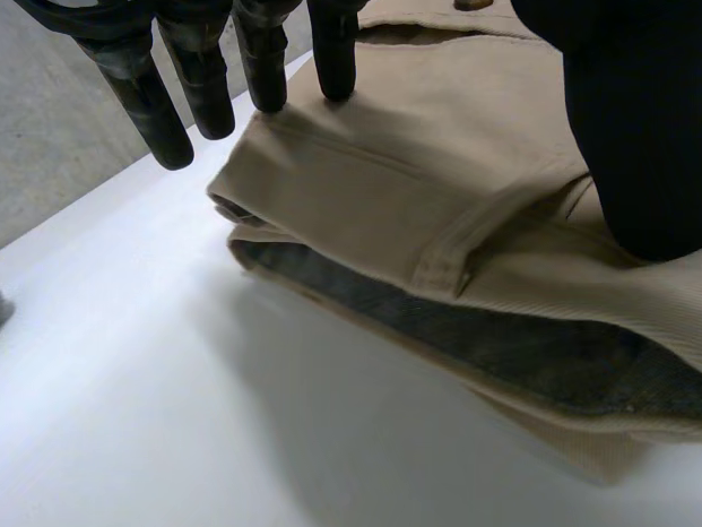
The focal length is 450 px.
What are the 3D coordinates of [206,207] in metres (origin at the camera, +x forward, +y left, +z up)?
(0.308, 0.100, 0.039)

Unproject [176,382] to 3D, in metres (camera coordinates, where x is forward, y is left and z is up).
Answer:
(0.179, 0.071, -0.049)

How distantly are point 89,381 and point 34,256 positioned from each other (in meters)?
0.277

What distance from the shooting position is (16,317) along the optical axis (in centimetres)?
29.7

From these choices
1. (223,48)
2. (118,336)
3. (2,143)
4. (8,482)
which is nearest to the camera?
(8,482)

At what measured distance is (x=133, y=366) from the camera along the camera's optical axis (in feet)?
0.640

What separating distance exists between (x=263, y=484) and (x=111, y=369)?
10.4 cm

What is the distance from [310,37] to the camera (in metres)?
0.658

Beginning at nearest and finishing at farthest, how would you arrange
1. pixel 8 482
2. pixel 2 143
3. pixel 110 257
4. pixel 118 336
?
pixel 8 482, pixel 118 336, pixel 110 257, pixel 2 143

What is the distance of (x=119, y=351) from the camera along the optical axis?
20.9 cm

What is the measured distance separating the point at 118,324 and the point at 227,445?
0.114 metres

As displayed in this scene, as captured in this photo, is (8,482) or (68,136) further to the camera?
(68,136)

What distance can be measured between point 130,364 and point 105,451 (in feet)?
0.137

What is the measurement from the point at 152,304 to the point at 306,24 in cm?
56.4

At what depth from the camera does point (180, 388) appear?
17.6 cm

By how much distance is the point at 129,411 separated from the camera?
0.576 feet

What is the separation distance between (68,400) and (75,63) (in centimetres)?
46.1

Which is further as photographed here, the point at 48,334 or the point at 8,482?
the point at 48,334

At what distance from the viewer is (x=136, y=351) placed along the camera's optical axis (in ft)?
0.667

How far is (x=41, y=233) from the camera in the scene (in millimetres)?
477

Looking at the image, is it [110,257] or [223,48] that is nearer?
[110,257]

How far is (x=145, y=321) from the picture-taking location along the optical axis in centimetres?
22.0

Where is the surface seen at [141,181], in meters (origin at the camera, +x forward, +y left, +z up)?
(0.456, 0.216, 0.085)
